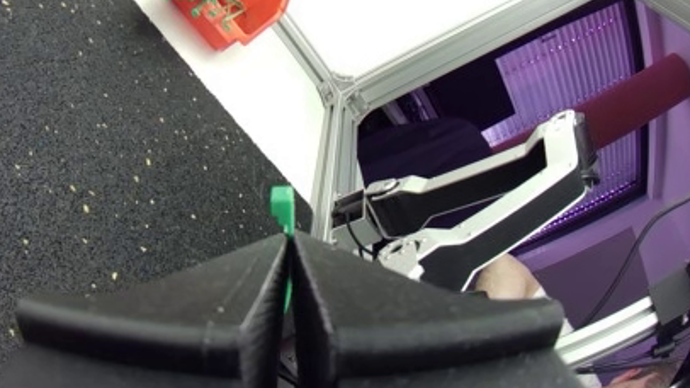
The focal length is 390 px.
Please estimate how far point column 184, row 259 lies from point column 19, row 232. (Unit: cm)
They're about 16.2 centimetres apart.
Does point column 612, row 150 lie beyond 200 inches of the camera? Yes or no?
no
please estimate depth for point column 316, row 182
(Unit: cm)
I'd estimate 65.7 centimetres.
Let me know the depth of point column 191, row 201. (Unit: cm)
It's 37.6 centimetres away.
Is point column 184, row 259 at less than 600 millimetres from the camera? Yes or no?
yes
